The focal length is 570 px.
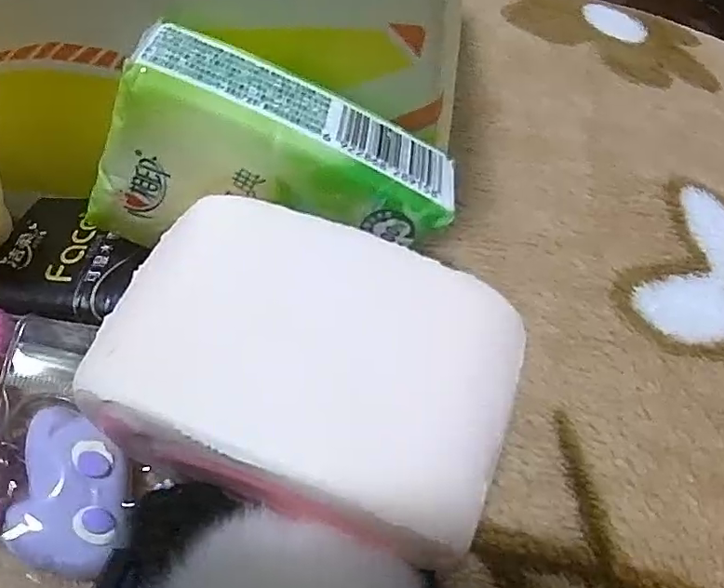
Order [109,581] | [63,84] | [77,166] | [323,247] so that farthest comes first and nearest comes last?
[77,166]
[63,84]
[323,247]
[109,581]

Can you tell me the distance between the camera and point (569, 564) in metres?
0.115

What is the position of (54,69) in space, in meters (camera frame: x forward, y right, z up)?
(0.125, -0.074, 0.062)

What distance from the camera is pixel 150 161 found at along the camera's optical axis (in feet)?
0.369

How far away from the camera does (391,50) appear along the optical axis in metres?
0.119

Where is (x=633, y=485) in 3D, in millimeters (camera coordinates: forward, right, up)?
(127, 70, -43)

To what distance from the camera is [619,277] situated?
0.543 feet

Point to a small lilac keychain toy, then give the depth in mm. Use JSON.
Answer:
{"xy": [76, 497], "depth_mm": 110}

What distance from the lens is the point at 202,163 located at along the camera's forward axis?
113mm

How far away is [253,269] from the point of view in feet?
0.338

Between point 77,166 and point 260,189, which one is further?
point 77,166

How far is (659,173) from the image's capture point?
19.3 cm

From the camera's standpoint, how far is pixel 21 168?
0.156 m

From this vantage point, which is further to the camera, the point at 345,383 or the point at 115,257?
the point at 115,257

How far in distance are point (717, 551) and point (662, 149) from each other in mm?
151

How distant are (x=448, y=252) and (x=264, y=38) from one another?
83 mm

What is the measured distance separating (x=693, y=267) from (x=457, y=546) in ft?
0.445

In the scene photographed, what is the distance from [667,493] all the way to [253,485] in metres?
0.105

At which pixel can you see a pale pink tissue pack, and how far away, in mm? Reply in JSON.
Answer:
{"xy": [318, 355], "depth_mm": 95}

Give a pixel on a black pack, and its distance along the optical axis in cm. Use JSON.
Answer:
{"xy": [66, 262], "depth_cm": 14.2}

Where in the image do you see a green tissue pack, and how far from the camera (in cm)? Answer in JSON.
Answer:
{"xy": [261, 141], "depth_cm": 11.0}
